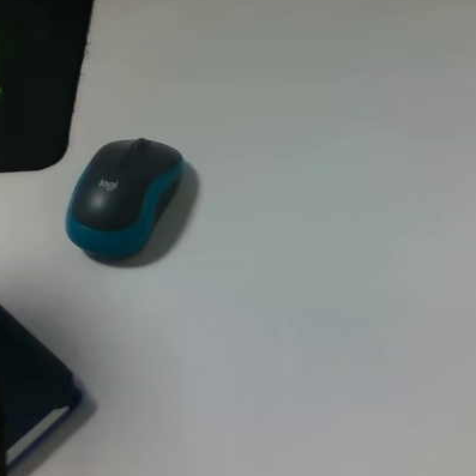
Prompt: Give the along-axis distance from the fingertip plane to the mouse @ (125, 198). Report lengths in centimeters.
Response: 30.8

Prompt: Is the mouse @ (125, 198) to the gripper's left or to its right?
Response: left

